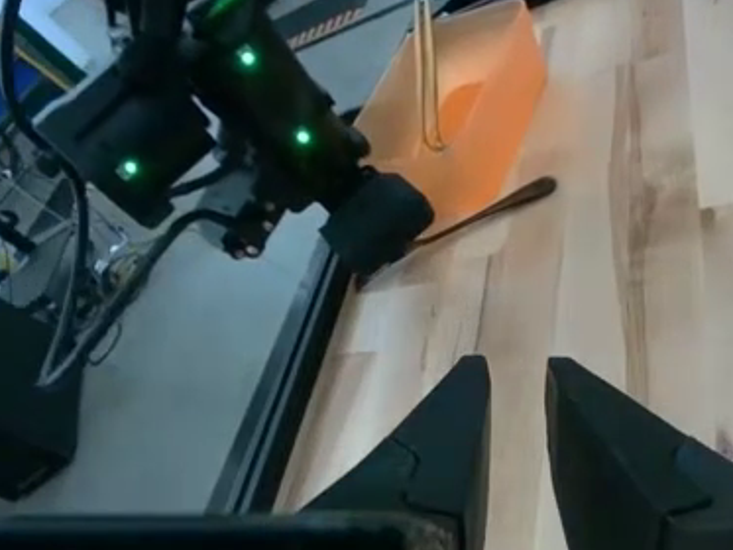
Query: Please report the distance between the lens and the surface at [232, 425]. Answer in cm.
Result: Depth: 189.0 centimeters.
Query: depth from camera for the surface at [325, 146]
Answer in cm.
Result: Around 39.9 centimeters.
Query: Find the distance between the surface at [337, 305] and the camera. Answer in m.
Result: 0.506 meters or so.
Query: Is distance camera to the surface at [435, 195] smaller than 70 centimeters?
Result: Yes.
